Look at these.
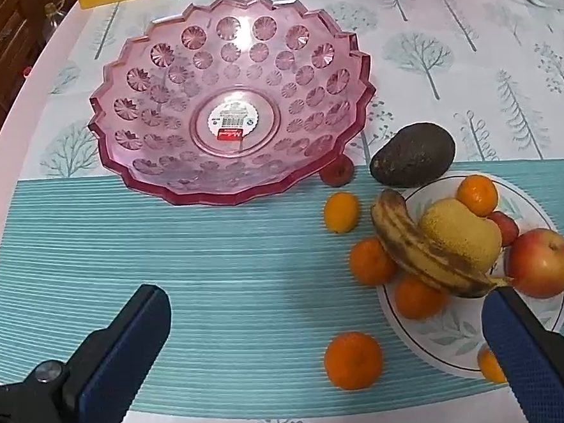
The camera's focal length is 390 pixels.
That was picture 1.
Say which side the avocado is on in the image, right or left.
right
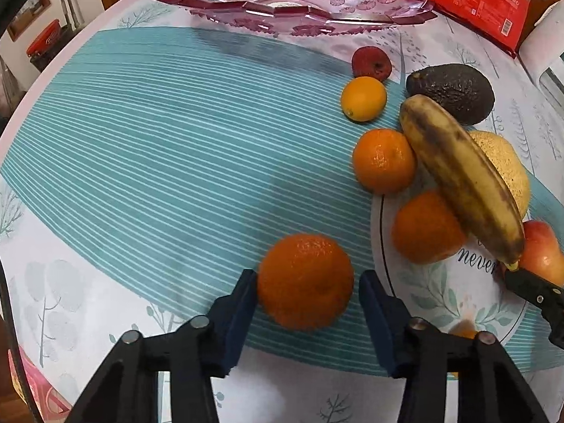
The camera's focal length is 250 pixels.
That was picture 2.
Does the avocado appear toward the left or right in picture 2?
right
